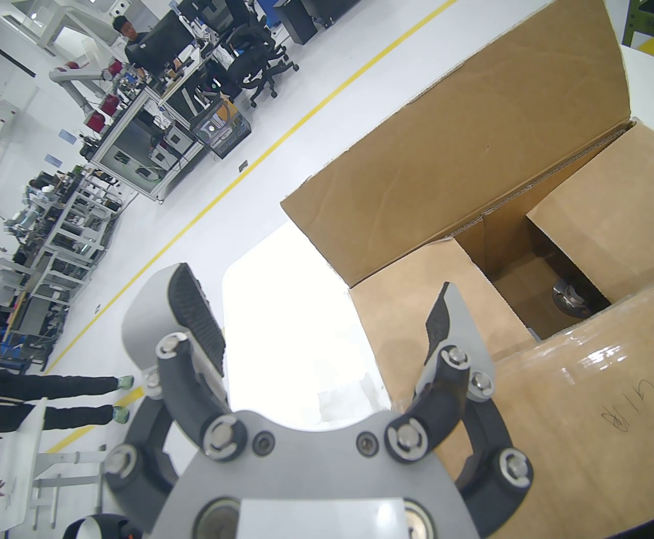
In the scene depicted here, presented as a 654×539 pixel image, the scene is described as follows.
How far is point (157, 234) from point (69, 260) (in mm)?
2012

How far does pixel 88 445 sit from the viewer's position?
1.69 metres

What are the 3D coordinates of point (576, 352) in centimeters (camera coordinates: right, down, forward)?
(15.4, 4.8, 13.3)

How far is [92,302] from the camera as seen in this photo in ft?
10.71

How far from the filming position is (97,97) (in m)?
3.04

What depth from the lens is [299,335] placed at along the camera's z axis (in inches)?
16.69

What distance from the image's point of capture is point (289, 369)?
1.341 feet

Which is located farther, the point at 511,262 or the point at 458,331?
the point at 511,262

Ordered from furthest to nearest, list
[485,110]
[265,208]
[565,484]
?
[265,208]
[485,110]
[565,484]

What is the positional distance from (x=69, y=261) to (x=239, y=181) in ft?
11.16

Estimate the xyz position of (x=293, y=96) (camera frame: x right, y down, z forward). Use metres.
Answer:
(-0.246, -1.782, 2.416)

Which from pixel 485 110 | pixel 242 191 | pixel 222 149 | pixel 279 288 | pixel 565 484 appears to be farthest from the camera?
pixel 222 149

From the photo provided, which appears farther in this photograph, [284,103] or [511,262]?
[284,103]

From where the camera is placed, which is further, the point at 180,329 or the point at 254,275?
the point at 254,275

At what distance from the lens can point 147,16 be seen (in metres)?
4.25

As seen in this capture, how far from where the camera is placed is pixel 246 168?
232.2cm

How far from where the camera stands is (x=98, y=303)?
10.140ft

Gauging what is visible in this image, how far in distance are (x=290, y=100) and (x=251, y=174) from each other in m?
0.94

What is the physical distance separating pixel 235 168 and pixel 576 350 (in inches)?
107.69

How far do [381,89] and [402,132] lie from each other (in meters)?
2.03

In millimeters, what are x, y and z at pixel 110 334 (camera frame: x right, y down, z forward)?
(-2178, 649, 2460)

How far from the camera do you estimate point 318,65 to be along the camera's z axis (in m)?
2.43

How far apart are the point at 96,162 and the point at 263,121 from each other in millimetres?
2149
